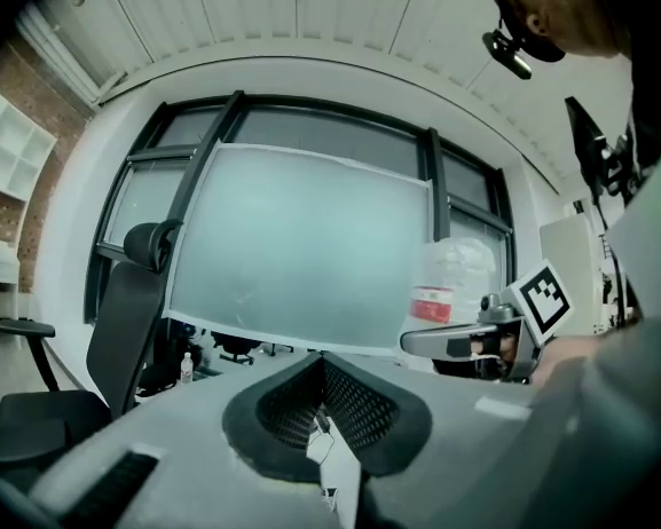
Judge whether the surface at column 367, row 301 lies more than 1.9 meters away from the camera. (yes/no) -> no
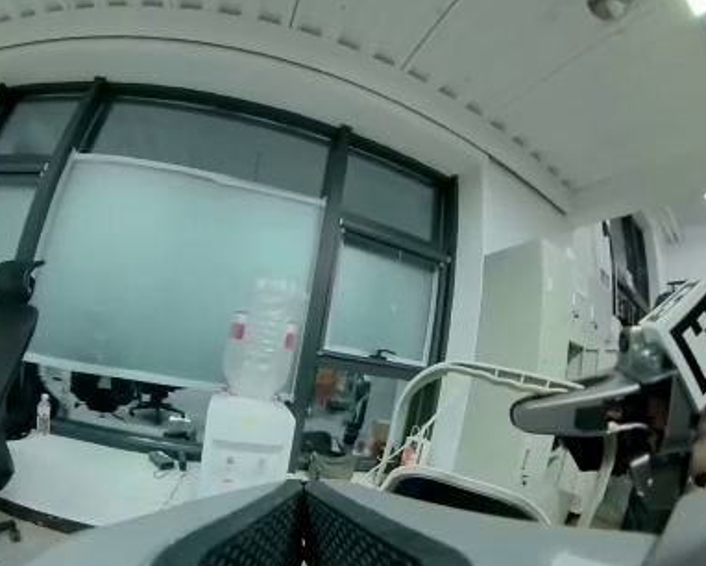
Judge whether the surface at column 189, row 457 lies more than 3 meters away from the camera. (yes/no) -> no
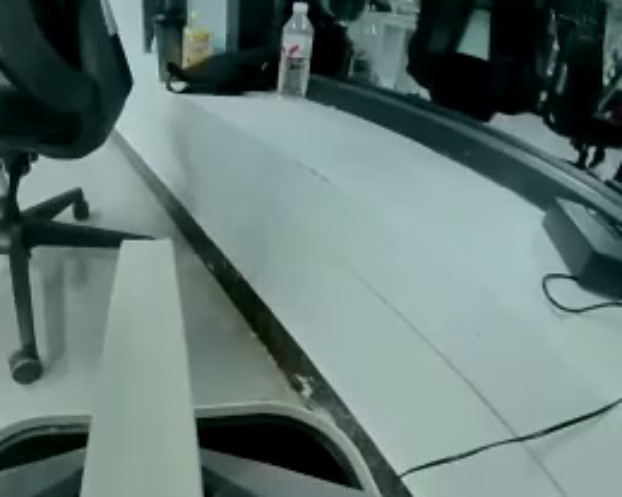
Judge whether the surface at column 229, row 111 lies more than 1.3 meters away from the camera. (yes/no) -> no
